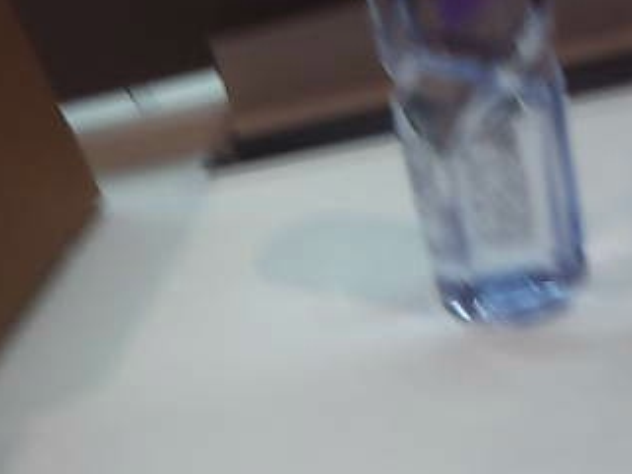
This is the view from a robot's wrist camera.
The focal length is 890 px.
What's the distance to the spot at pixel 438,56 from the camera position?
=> 12.6 inches.
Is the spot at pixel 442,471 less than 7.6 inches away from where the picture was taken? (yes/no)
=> No.
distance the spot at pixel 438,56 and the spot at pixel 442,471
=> 5.6 inches.
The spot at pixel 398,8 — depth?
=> 12.5 inches.
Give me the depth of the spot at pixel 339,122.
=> 24.0 inches.
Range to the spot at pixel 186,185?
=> 23.0 inches.
